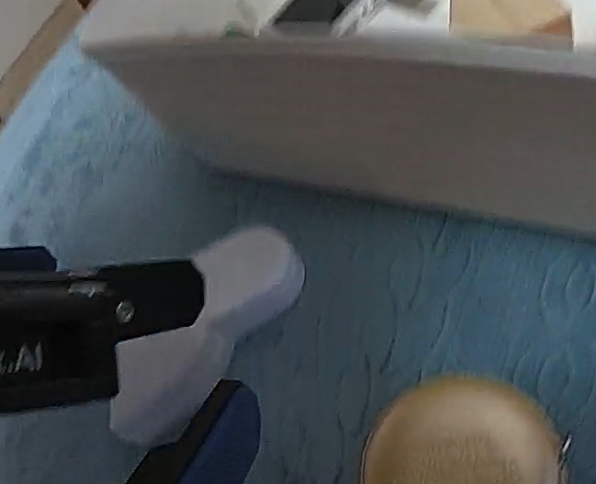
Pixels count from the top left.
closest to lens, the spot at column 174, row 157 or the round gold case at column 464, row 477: the round gold case at column 464, row 477
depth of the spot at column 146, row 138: 276 millimeters
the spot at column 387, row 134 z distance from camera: 152 millimeters
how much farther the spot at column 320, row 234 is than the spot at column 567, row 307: 50 millimeters
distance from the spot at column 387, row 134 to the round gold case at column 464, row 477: 92 millimeters
